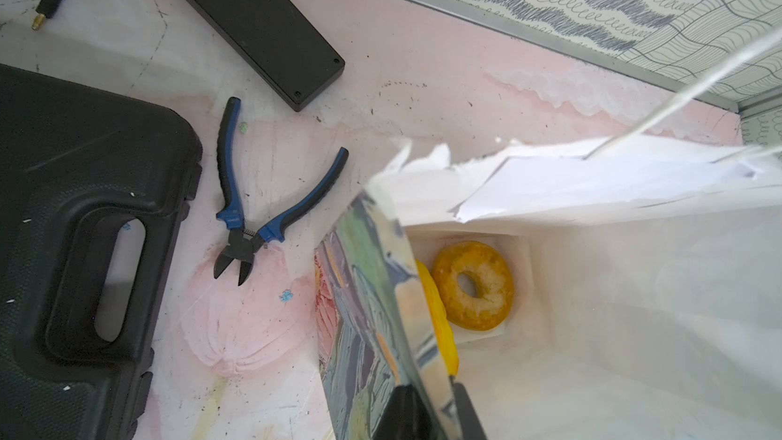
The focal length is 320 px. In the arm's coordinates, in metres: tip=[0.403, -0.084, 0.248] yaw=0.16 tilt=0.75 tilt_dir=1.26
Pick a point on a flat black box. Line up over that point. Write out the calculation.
Flat black box: at (258, 23)
Going straight down, the gripper lands at: (337, 325)
Error right in the image ≈ -0.085 m
Error up in the image ≈ 0.256 m
Image right, in the arm's axes = (cos(yaw), sin(yaw)) = (cos(0.16), sin(0.16)) = (0.987, 0.159)
Image up, in the arm's axes = (-sin(yaw), cos(yaw)) = (-0.159, 0.987)
Move = error right × image right + error up × image up = -0.085 × (0.987, 0.159) + 0.256 × (-0.159, 0.987) = (-0.125, 0.239) m
Goal = tip + move = (0.403, -0.084) + (-0.125, 0.239) = (0.278, 0.155) m
Length of the move = √((-0.125)² + 0.239²) = 0.270 m
Lined up before the move (within 0.02 m)? 0.270 ≥ 0.02, so no
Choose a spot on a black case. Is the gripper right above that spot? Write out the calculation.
Black case: at (58, 268)
Going straight down, the gripper lands at: (337, 325)
Error right in the image ≈ -0.174 m
Error up in the image ≈ 0.045 m
Image right, in the arm's axes = (cos(yaw), sin(yaw)) = (cos(0.16), sin(0.16)) = (0.987, 0.159)
Image up, in the arm's axes = (-sin(yaw), cos(yaw)) = (-0.159, 0.987)
Move = error right × image right + error up × image up = -0.174 × (0.987, 0.159) + 0.045 × (-0.159, 0.987) = (-0.179, 0.017) m
Goal = tip + move = (0.403, -0.084) + (-0.179, 0.017) = (0.224, -0.067) m
Length of the move = √((-0.179)² + 0.017²) = 0.180 m
Lined up (within 0.02 m)? 0.180 ≥ 0.02, so no
